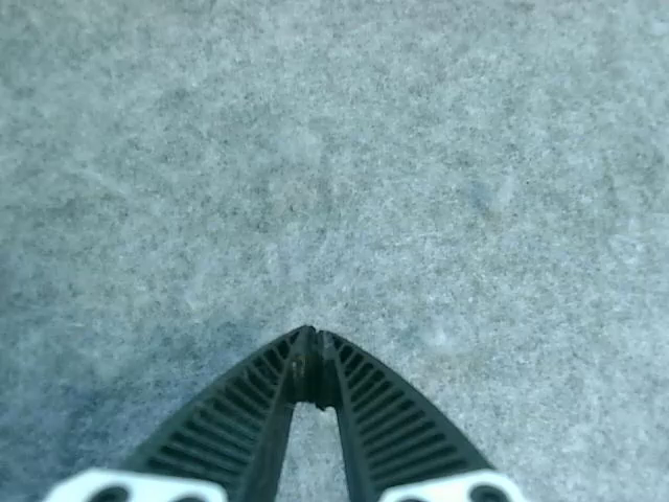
the spot at <159, 30> depth estimate	19 cm
depth of the spot at <575, 133>	19 cm
which nearer the spot at <485, 200> or the spot at <431, 484>	the spot at <431, 484>
estimated depth of the spot at <436, 264>	17 cm
the spot at <576, 188> z-depth	18 cm
